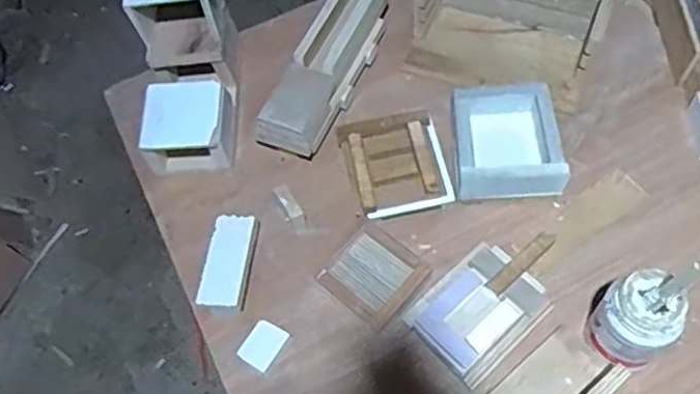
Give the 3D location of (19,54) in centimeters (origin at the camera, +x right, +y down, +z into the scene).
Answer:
(-90.4, -39.0, 183.6)

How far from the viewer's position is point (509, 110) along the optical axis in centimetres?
87.4

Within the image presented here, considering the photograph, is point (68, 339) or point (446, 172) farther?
point (68, 339)

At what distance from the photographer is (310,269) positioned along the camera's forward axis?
819 mm

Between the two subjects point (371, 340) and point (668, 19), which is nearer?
point (371, 340)

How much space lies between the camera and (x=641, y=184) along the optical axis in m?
0.845

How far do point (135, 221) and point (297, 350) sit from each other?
1003mm

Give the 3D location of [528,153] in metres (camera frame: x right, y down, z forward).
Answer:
(0.231, -0.056, 0.851)

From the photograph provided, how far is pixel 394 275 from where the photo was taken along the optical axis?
2.559 feet

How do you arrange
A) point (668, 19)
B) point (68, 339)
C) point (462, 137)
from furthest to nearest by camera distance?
1. point (68, 339)
2. point (668, 19)
3. point (462, 137)

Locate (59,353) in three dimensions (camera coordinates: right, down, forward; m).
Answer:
(-0.649, 0.349, 1.486)

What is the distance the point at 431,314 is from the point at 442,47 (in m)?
0.439

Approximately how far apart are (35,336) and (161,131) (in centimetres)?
89.7

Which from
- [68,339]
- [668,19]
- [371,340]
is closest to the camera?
[371,340]

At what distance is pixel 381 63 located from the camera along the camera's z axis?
0.991m

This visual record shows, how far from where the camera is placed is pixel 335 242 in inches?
32.36

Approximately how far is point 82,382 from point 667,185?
1252 millimetres

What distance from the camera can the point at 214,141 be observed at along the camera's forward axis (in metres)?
0.838

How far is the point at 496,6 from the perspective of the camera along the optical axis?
96.8 centimetres

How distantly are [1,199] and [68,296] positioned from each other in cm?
27.0

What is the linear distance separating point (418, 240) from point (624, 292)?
259 millimetres

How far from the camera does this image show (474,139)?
0.848 metres

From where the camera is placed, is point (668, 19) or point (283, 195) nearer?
point (283, 195)
